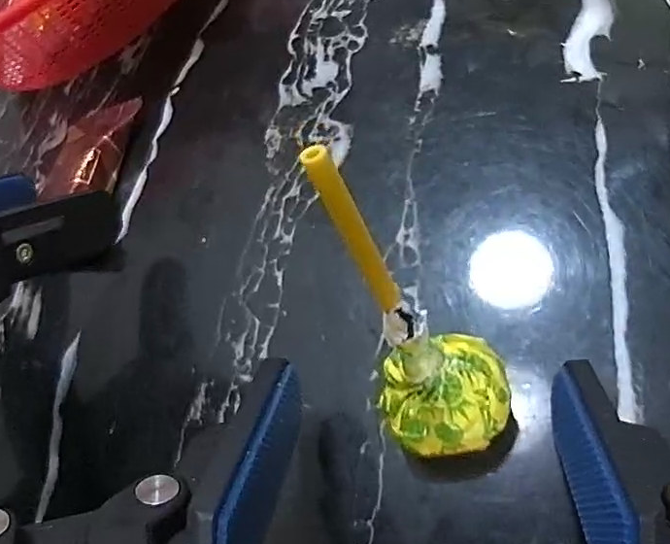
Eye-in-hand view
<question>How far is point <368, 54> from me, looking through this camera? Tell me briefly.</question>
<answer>Maybe 0.194 metres.</answer>
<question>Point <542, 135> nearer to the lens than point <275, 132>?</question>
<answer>Yes.</answer>
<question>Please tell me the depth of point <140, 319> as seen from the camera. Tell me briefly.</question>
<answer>Maybe 0.172 metres.</answer>
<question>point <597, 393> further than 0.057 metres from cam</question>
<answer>Yes.</answer>
